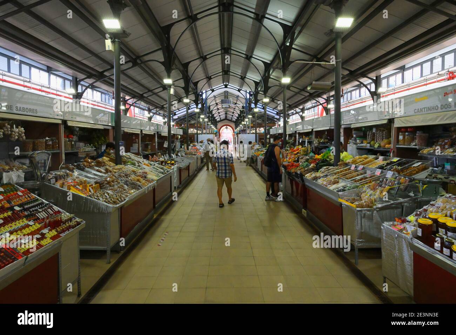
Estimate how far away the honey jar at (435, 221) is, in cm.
231.1
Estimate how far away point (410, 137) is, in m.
4.71
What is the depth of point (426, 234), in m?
2.28
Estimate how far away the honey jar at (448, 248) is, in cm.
199.7
